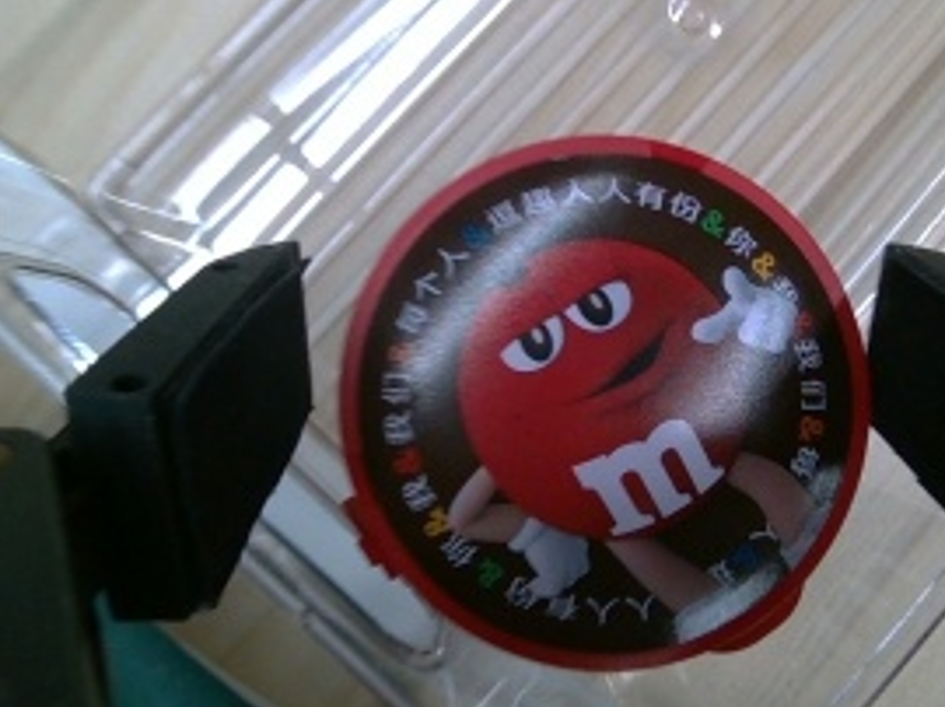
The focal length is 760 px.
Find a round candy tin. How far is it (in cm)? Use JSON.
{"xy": [603, 386], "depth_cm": 8.1}
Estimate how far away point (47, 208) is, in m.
0.172
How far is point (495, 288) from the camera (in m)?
0.082
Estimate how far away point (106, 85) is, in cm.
17.6
